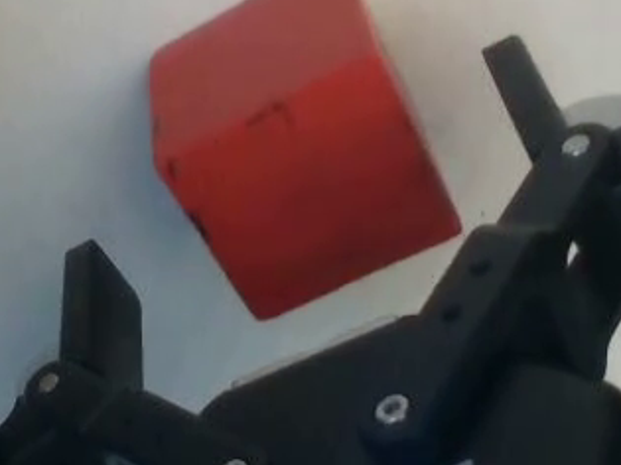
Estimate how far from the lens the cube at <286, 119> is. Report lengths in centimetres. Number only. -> 23.1
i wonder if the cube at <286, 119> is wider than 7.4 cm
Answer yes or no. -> no
